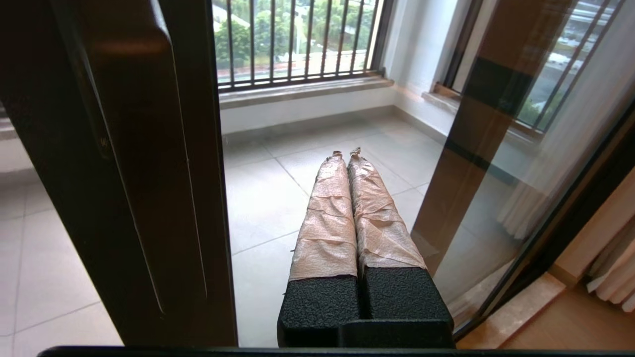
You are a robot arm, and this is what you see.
What's the range from the camera to the point at x=70, y=340? 889 millimetres
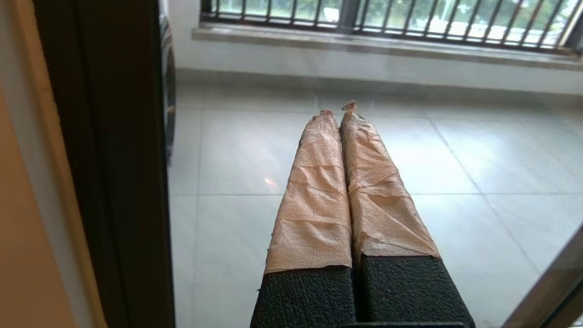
What's the range from the camera to the point at x=569, y=316? 857 millimetres
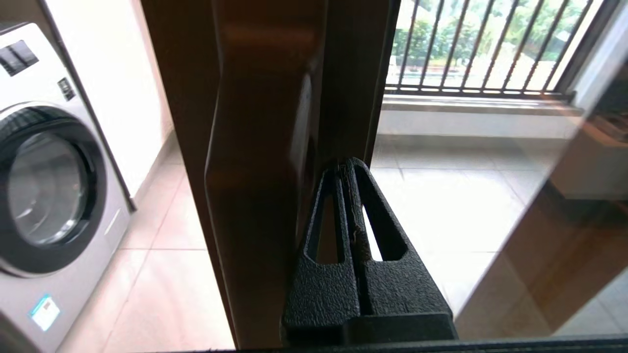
What's the range from the camera to the point at x=4, y=298? 711 millimetres
